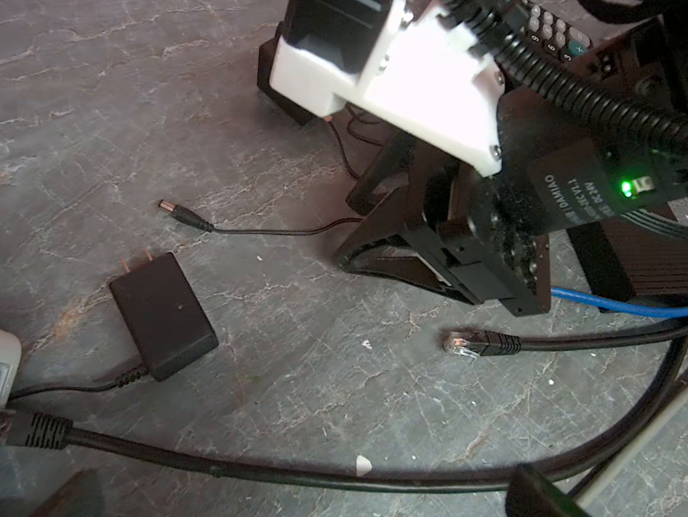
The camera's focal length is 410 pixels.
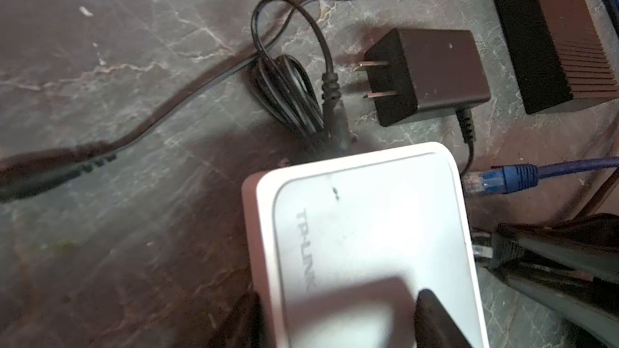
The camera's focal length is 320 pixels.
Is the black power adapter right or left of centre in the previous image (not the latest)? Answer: left
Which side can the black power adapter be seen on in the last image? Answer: right
